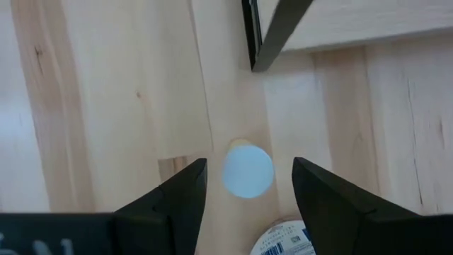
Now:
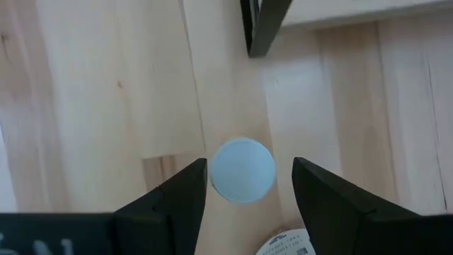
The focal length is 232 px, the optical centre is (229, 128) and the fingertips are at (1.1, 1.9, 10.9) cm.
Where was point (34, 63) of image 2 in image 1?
[63, 75]
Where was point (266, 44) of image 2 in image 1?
[267, 63]
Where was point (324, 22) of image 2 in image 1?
[319, 48]
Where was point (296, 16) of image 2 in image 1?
[294, 44]
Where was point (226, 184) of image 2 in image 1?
[232, 182]
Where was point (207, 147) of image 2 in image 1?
[215, 149]
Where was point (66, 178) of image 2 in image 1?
[92, 177]
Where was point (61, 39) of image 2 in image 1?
[87, 54]
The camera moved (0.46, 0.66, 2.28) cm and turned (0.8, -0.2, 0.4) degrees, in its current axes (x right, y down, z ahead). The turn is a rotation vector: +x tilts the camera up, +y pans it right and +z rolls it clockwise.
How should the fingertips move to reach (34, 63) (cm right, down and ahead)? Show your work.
In image 1: (63, 75)
Lens distortion: small
With the camera's turn undone = (63, 75) rotated by (-0.8, 0.2, -0.4) degrees = (64, 80)
Disparity in x = 64 − 34 = 30 px
Pixels from centre = 64 − 229 = -165 px
Depth = (focal length × move right − pixels from centre × move ahead) ÷ disparity = (232 × 0.46 − (-165) × 2.28) ÷ 30 = (106.72 − (-376.2)) ÷ 30 = 482.92 ÷ 30 = 16.1 cm
Right of the camera ≈ -13.8 cm
Down from the camera ≈ -4.6 cm
Offset = (right, down, depth) − fingertips = (-13.8, -4.6, 16.1) − (1.1, 1.9, 10.9) = (-14.9, -6.5, 5.2) cm
Between the fingers? no
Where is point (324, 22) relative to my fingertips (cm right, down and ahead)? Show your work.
In image 1: (319, 48)
Lens distortion: small
With the camera's turn undone = (319, 48) rotated by (-0.8, 0.2, -0.4) degrees = (319, 51)
Disparity in y = 51 − 22 = 29 px
Pixels from centre = 51 − 128 = -77 px
Depth = (focal length × move down − pixels from centre × move ahead) ÷ disparity = (232 × 0.66 − (-77) × 2.28) ÷ 29 = (153.12 − (-175.56)) ÷ 29 = 328.68 ÷ 29 = 11.3 cm
Right of the camera = (x − centre x) × depth ÷ focal length = (324 − 229) × 11.3 ÷ 232 = 4.6 cm
Down from the camera = (y − centre y) × depth ÷ focal length = (22 − 128) × 11.3 ÷ 232 = -5.2 cm
Offset = (right, down, depth) − fingertips = (4.6, -5.2, 11.3) − (1.1, 1.9, 10.9) = (3.5, -7.1, 0.4) cm
Between the fingers? no
